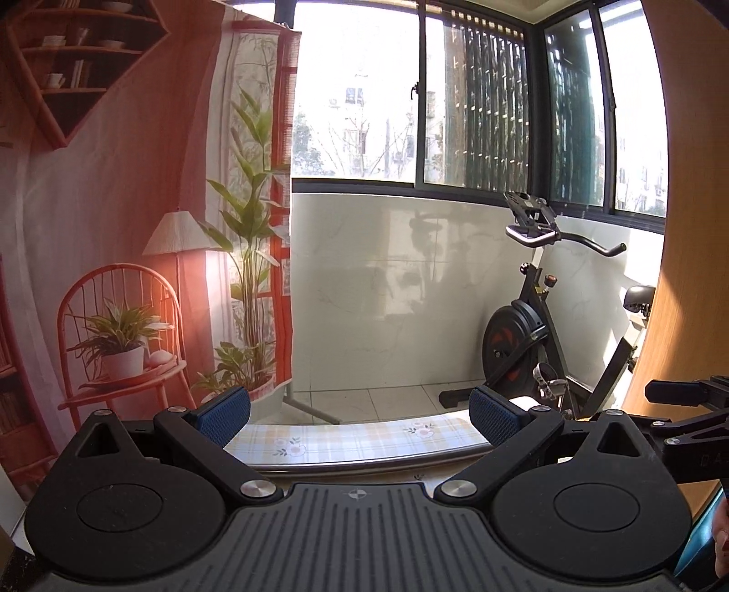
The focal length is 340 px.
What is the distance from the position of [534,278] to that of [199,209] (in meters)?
1.300

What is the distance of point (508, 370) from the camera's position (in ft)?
4.689

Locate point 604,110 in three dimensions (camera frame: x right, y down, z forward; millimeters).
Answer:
(1193, -959, 1109)

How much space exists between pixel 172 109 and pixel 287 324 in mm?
929

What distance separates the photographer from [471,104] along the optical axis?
1.618 meters

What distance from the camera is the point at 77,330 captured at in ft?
2.239

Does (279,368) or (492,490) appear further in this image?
(279,368)

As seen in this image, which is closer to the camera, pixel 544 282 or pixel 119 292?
pixel 119 292

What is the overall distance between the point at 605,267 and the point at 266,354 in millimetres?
1473

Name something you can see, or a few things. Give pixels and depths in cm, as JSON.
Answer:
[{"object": "worktop", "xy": [346, 442], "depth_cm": 64.8}, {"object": "low wall", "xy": [397, 296], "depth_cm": 166.6}, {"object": "exercise bike", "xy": [538, 346], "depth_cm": 126.3}]

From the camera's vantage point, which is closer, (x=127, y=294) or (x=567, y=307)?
(x=127, y=294)

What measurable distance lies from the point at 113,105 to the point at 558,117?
84.49 inches

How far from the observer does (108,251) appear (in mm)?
729

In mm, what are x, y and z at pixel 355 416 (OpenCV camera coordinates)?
(-15, 510, 1551)

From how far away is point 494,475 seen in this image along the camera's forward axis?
2.51 inches

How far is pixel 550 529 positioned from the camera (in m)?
0.044

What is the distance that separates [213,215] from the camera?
0.994 m

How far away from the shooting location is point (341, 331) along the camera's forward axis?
1658mm
